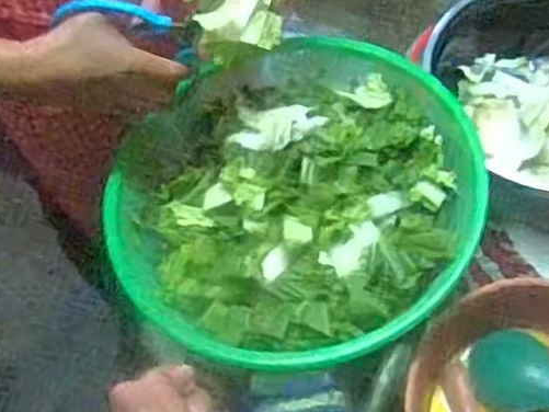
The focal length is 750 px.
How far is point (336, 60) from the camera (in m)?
0.618
